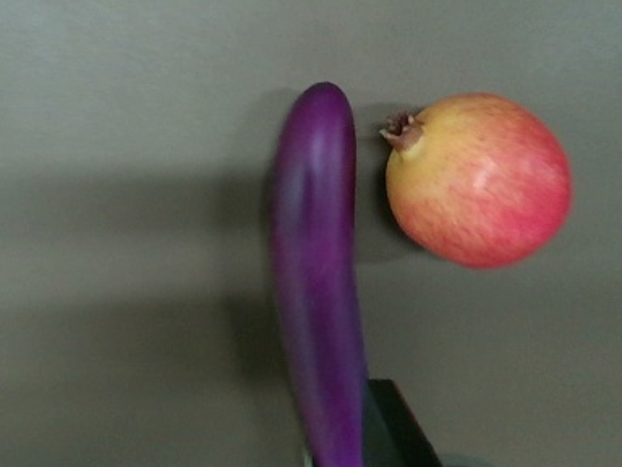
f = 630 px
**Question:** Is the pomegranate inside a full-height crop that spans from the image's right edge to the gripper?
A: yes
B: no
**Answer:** A

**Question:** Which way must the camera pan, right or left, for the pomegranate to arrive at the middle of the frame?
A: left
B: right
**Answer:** B

